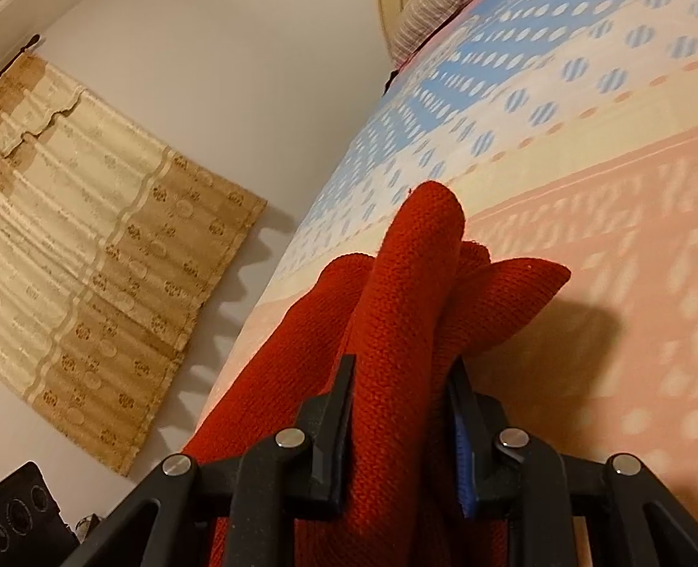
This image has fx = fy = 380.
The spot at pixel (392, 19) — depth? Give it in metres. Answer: The spot at pixel (392, 19) sits about 1.559 m away.
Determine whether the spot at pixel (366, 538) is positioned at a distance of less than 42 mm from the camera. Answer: no
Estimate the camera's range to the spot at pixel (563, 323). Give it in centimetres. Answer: I'd estimate 15.0 cm.
